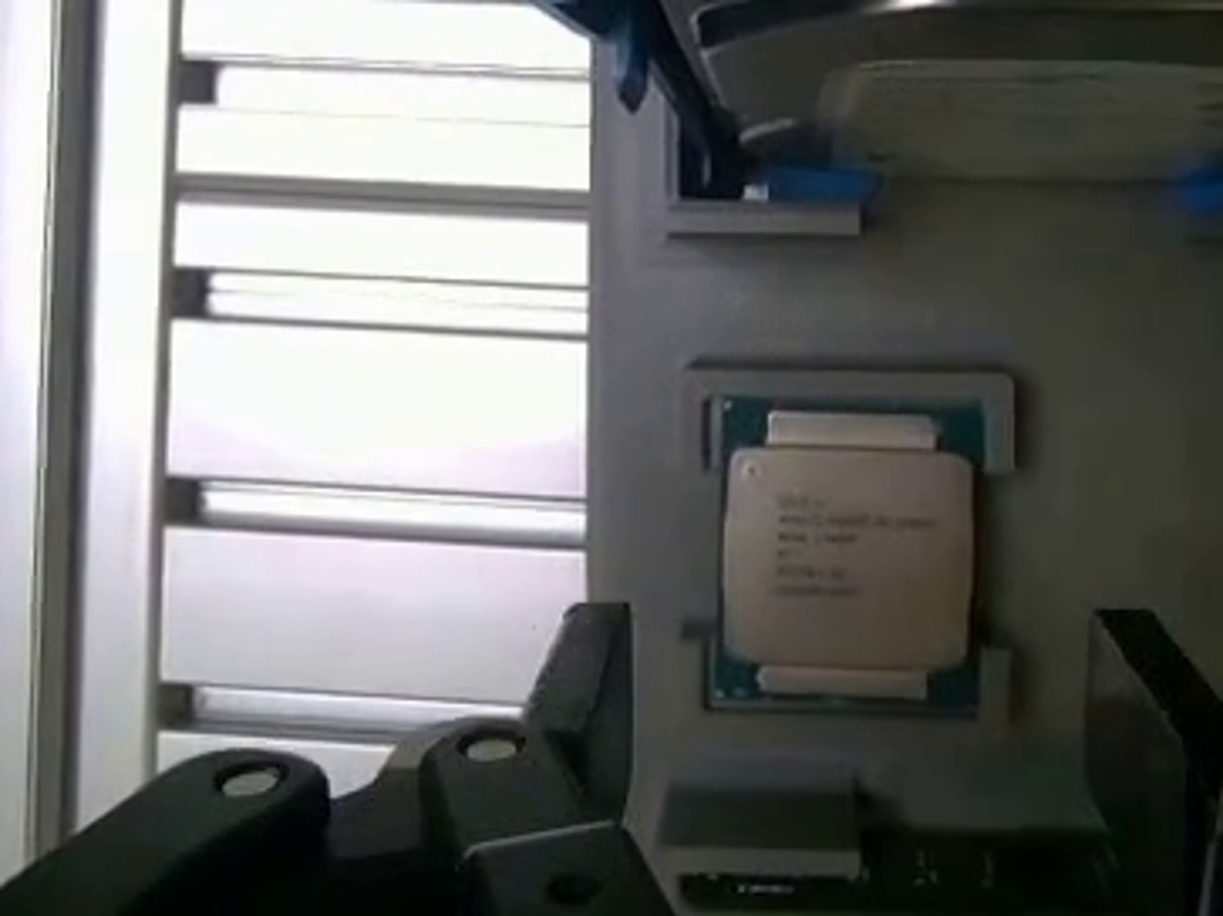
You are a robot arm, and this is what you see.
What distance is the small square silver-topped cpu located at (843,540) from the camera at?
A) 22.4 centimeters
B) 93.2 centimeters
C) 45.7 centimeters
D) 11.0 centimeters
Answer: A
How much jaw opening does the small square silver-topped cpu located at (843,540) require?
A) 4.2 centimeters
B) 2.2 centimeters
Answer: A
